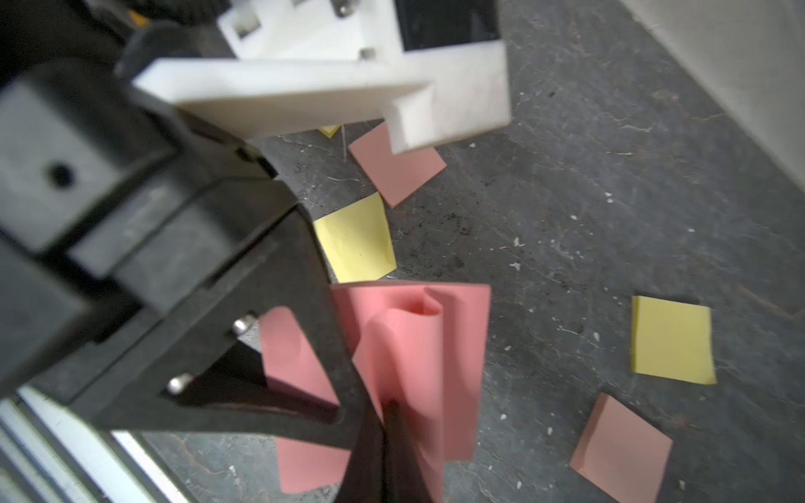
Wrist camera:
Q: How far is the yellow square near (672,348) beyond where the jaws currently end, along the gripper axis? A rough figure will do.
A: ~17 centimeters.
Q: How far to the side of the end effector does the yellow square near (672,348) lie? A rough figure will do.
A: 30 centimeters to the right.
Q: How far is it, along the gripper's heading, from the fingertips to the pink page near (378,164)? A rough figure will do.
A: ~24 centimeters.
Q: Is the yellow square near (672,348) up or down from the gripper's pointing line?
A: Down.
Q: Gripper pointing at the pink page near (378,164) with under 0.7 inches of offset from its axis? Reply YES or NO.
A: NO.
